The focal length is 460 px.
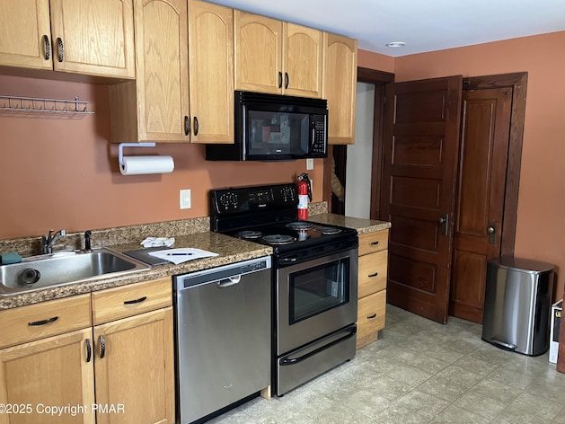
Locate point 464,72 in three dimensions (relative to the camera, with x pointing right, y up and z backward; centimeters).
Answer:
(147, 113, -373)

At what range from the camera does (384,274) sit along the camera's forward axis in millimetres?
3393

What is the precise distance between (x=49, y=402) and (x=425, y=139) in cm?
323

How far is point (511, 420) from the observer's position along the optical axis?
8.11ft

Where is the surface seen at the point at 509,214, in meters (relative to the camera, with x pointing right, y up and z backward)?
(1.75, -0.02, -3.56)

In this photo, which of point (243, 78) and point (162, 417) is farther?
point (243, 78)

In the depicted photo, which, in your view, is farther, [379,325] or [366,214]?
[366,214]

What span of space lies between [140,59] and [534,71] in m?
2.77

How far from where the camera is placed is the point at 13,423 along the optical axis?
5.77 feet

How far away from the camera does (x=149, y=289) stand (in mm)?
2076

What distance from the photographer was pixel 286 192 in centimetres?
339

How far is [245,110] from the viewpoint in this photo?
2.69m

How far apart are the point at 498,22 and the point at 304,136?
4.86 ft

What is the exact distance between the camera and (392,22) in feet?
9.85

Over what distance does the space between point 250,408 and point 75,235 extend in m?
1.34

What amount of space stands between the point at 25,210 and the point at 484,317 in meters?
3.15

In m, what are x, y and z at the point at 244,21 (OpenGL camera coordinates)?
(-0.22, 1.10, -2.68)

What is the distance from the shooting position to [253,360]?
99.4 inches

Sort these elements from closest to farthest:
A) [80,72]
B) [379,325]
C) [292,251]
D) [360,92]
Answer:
[80,72], [292,251], [379,325], [360,92]

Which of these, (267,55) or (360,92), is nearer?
(267,55)

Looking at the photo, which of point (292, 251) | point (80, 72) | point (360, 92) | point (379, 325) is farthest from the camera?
point (360, 92)

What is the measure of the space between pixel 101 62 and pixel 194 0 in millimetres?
645

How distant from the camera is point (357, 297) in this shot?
318 cm
